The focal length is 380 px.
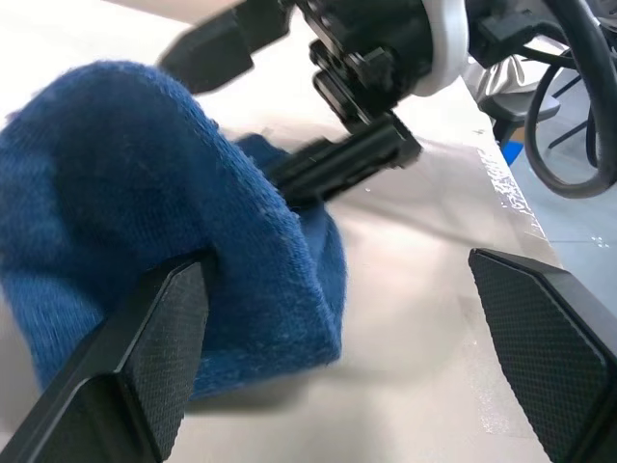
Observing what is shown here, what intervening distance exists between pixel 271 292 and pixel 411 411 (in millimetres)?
64

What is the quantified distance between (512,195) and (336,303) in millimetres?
163

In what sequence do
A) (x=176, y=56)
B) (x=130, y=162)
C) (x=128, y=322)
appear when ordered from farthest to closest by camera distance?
(x=176, y=56)
(x=130, y=162)
(x=128, y=322)

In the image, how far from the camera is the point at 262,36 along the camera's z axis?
16.6 cm

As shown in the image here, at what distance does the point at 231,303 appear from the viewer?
0.100m

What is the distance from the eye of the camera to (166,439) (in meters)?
0.068

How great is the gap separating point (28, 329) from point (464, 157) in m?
0.240

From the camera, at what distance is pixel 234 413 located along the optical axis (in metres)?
0.103

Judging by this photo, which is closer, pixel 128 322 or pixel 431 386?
pixel 128 322

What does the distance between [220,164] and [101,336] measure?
0.041 metres

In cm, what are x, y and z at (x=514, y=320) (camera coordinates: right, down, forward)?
(4.3, 1.9, 8.0)

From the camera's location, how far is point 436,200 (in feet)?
0.672

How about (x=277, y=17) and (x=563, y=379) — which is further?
(x=277, y=17)

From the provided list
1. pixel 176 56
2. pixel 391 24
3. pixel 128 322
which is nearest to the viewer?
pixel 128 322

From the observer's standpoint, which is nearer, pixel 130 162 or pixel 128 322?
pixel 128 322

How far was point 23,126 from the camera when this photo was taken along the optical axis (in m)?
0.079

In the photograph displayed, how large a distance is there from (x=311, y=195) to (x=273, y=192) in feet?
0.153

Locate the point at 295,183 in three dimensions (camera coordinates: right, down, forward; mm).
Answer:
(-5, -17, 129)

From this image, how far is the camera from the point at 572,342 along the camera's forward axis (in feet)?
0.206

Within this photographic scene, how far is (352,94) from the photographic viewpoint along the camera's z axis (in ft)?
0.470

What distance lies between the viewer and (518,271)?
0.261 ft

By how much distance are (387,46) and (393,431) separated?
124 mm

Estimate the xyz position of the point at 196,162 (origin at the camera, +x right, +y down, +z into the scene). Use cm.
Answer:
(-2.6, -1.6, 8.5)
